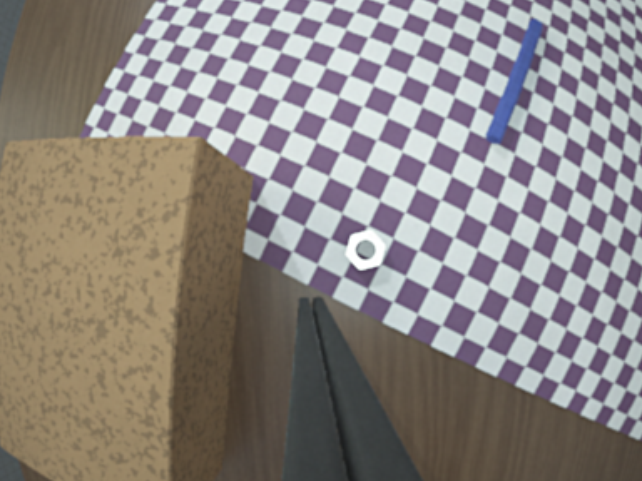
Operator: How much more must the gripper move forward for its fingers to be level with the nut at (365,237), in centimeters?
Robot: 0.8 cm more.
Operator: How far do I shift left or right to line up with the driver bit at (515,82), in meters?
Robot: From here, 0.089 m right.
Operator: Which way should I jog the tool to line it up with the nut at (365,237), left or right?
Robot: For the nut at (365,237), it's right.
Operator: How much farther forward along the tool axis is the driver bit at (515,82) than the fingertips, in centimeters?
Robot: Estimated 1.2 cm.
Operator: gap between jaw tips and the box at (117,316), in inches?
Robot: Around 2.6 in, I'd say.
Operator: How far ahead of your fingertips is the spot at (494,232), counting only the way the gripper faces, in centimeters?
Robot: Approx. 0.5 cm.
